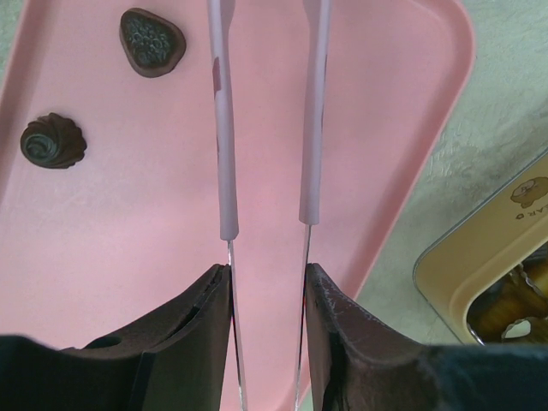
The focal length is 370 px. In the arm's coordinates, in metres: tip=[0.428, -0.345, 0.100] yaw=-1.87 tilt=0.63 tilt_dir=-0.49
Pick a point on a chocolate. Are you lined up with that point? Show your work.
Chocolate: pixel (152, 38)
Going straight down, the gripper lands at: (256, 223)
Offset right in the picture: about -0.051 m
Offset up in the picture: about 0.098 m
Picture right, in the arm's axes = (cos(yaw), sin(yaw)) = (cos(-1.87), sin(-1.87)) = (-0.295, -0.956)
Picture up, in the arm's axes = (-sin(yaw), cos(yaw)) = (0.956, -0.295)
Move = offset right * picture right + offset up * picture up = -0.051 * (-0.295, -0.956) + 0.098 * (0.956, -0.295) = (0.109, 0.020) m
Goal = tip + move = (0.428, -0.345) + (0.109, 0.020) = (0.537, -0.325) m
Distance to move = sqrt(0.109^2 + 0.020^2) = 0.111 m
Lined up (within 0.02 m)? 0.111 >= 0.02, so no
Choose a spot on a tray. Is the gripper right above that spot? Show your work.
Tray: pixel (89, 240)
Going straight down, the gripper lands at: (256, 223)
Offset right in the picture: about -0.098 m
Offset up in the picture: about -0.008 m
Picture right, in the arm's axes = (cos(yaw), sin(yaw)) = (cos(-1.87), sin(-1.87)) = (-0.295, -0.956)
Picture up, in the arm's axes = (-sin(yaw), cos(yaw)) = (0.956, -0.295)
Move = offset right * picture right + offset up * picture up = -0.098 * (-0.295, -0.956) + (-0.008) * (0.956, -0.295) = (0.021, 0.096) m
Goal = tip + move = (0.428, -0.345) + (0.021, 0.096) = (0.449, -0.249) m
Distance to move = sqrt(0.021^2 + 0.096^2) = 0.098 m
Lined up (within 0.02 m)? 0.098 >= 0.02, so no
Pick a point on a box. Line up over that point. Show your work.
Box: pixel (531, 276)
Going straight down, the gripper lands at: (256, 223)
Offset right in the picture: about 0.166 m
Offset up in the picture: about -0.030 m
Picture right, in the arm's axes = (cos(yaw), sin(yaw)) = (cos(-1.87), sin(-1.87)) = (-0.295, -0.956)
Picture up, in the arm's axes = (-sin(yaw), cos(yaw)) = (0.956, -0.295)
Move = offset right * picture right + offset up * picture up = 0.166 * (-0.295, -0.956) + (-0.030) * (0.956, -0.295) = (-0.078, -0.150) m
Goal = tip + move = (0.428, -0.345) + (-0.078, -0.150) = (0.350, -0.495) m
Distance to move = sqrt((-0.078)^2 + (-0.150)^2) = 0.169 m
Lined up before moving (within 0.02 m)? 0.169 >= 0.02, so no
